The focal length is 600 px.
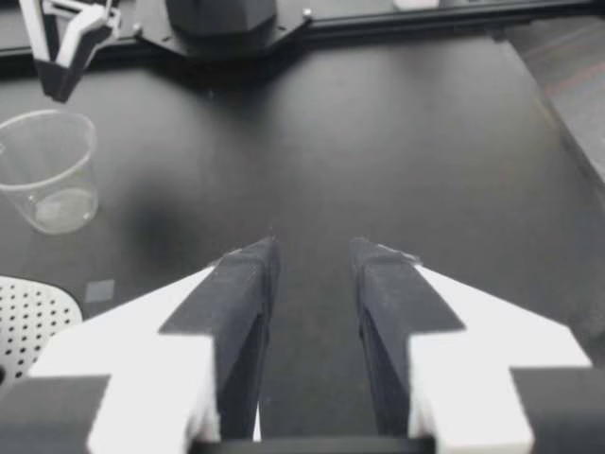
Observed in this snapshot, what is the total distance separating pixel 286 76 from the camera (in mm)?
623

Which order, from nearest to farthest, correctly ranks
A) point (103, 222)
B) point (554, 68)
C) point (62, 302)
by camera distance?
point (62, 302) < point (103, 222) < point (554, 68)

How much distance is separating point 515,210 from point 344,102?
0.199 m

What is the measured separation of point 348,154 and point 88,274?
24.1 cm

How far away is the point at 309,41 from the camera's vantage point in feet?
2.187

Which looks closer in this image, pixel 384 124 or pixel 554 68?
pixel 384 124

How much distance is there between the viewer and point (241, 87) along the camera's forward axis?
2.004 feet

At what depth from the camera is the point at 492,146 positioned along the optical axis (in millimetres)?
549

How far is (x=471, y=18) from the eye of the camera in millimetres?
696

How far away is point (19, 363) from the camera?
1.244 ft

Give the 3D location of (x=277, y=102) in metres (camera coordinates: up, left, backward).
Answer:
(0.119, 0.043, -0.594)

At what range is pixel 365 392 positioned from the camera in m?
0.395

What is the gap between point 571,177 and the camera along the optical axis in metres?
0.523

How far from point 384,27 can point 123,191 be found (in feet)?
1.145

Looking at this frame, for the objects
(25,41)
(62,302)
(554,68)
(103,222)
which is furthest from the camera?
(554,68)

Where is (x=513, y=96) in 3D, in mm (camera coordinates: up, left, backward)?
(127, -191, -599)

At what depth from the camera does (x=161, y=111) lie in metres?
0.588

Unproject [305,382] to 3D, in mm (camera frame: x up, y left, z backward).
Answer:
(-105, 10, -399)

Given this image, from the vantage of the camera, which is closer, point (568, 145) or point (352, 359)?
point (352, 359)

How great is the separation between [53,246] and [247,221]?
0.506 ft

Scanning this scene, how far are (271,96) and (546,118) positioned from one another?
267 millimetres

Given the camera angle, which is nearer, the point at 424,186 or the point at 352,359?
the point at 352,359

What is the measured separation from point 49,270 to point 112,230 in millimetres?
56
